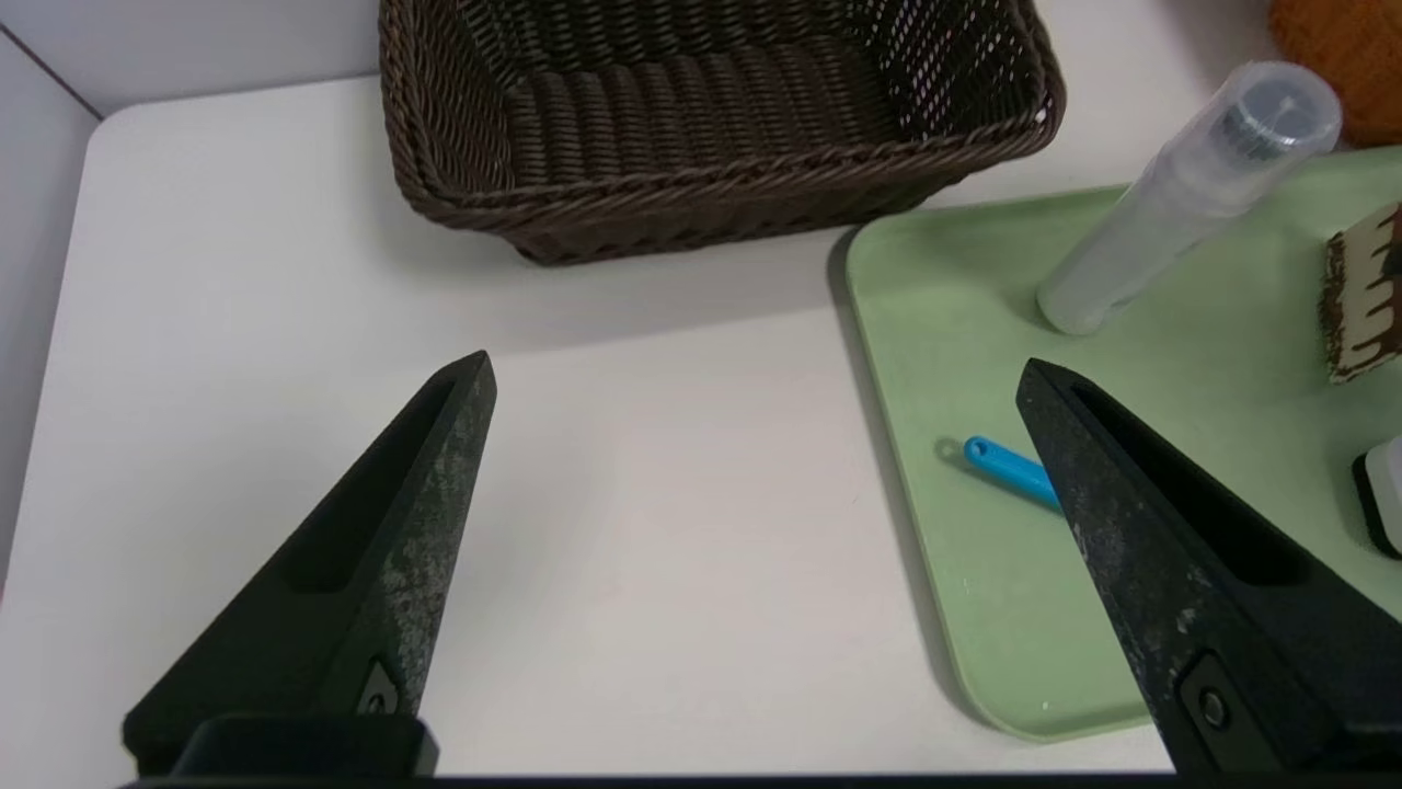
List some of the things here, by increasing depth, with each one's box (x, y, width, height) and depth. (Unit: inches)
1. clear plastic bottle: [1037, 62, 305, 272]; 9.4 in
2. blue plastic handle: [964, 436, 96, 75]; 13.0 in
3. white and black object: [1353, 436, 49, 124]; 13.1 in
4. cake slice: [1320, 204, 82, 180]; 14.0 in
5. green tray: [848, 148, 554, 593]; 14.7 in
6. brown wicker basket: [380, 0, 685, 264]; 16.4 in

